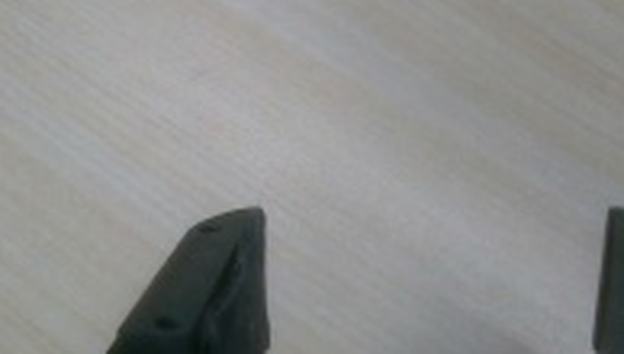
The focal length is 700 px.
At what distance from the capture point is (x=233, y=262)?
8.6cm

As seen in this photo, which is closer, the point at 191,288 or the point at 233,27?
the point at 191,288

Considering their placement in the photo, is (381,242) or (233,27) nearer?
(381,242)

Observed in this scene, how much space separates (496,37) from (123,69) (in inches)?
3.45

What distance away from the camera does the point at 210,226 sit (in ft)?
0.314

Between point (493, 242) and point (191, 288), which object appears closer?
point (191, 288)

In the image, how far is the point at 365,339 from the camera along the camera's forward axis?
0.456ft

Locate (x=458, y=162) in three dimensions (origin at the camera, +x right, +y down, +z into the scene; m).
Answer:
(0.032, -0.003, 0.151)

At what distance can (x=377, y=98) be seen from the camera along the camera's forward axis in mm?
159

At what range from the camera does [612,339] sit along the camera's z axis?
9.4cm

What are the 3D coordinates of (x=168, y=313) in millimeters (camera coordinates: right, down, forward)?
(-14, 14, 72)

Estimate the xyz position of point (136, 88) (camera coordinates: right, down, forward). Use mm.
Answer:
(-40, -20, 167)

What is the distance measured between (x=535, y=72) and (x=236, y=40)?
7.0 centimetres

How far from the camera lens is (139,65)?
0.169 meters

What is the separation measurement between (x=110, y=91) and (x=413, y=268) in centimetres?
8.1

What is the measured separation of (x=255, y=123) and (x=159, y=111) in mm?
23

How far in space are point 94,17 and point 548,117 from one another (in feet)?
0.362

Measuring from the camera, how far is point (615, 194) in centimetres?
14.4

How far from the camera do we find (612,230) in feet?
0.309

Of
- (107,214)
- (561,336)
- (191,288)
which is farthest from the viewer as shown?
(107,214)

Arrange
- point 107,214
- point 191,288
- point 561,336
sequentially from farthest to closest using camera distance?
point 107,214 → point 561,336 → point 191,288

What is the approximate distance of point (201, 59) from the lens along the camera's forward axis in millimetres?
168

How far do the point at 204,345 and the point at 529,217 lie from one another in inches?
3.65
